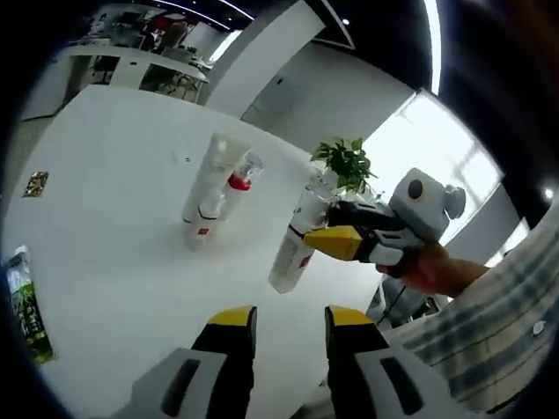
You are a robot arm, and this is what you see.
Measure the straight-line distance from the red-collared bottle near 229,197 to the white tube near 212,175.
5.4 centimeters.
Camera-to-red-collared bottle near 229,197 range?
28.1 centimeters.
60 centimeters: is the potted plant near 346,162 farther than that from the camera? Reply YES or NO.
YES.
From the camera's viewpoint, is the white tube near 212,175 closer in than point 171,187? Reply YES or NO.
YES.
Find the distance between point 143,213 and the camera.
25.8 centimeters.
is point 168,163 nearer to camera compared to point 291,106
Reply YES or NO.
YES.
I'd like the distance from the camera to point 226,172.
24.9 centimeters.
